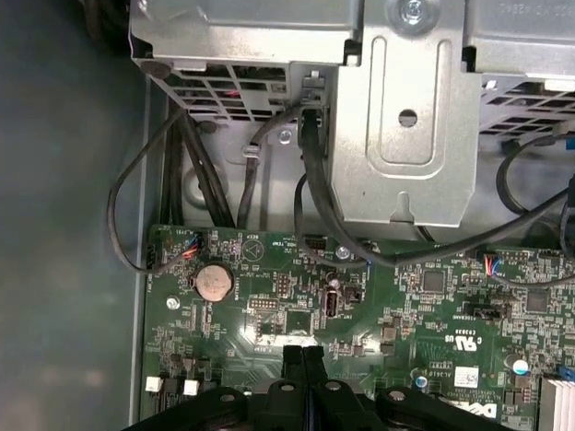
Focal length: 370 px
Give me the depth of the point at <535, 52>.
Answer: Roughly 125 millimeters.
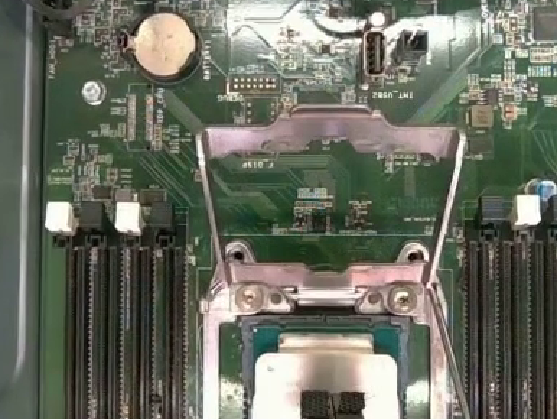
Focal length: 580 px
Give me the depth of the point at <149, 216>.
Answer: Roughly 170 millimeters.
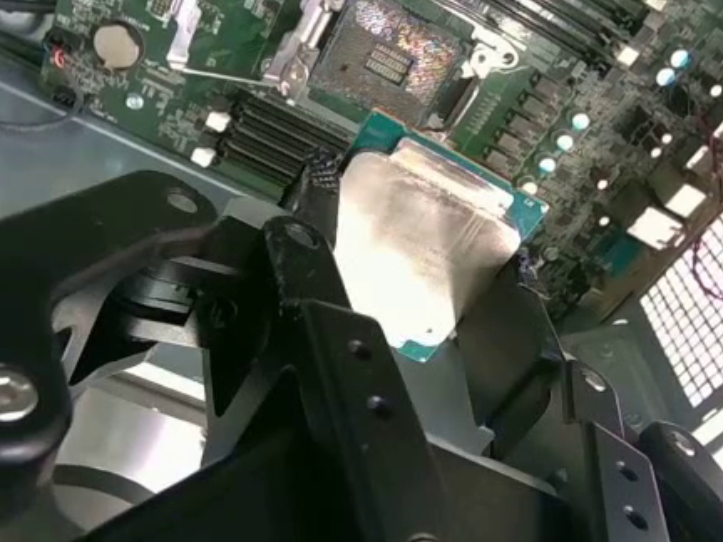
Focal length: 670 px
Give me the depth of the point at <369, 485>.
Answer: Roughly 66 millimeters.
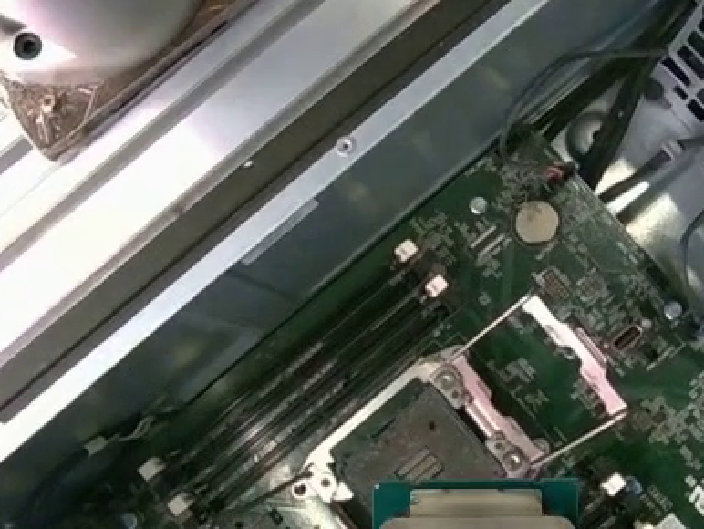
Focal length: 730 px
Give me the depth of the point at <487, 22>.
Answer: Roughly 190 millimeters.
